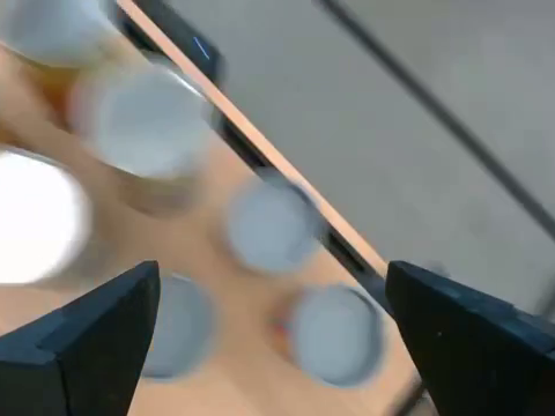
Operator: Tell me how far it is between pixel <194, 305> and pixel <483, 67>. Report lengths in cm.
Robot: About 178.2cm.
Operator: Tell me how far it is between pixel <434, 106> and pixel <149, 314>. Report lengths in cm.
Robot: About 161.4cm.
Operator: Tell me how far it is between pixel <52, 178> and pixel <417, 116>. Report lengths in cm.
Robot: About 149.6cm.
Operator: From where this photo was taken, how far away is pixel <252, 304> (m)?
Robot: About 0.290m from the camera.
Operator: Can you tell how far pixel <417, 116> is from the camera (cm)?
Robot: 148.8cm from the camera.
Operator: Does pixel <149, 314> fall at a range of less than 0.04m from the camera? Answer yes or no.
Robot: No
